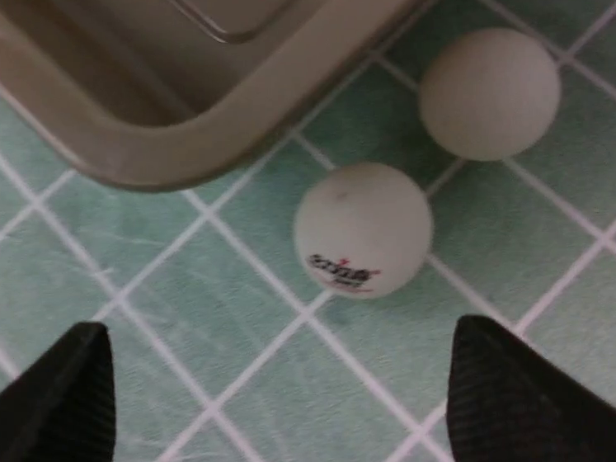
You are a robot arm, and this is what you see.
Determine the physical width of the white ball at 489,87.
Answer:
0.036 metres
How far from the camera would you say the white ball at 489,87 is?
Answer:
0.188 metres
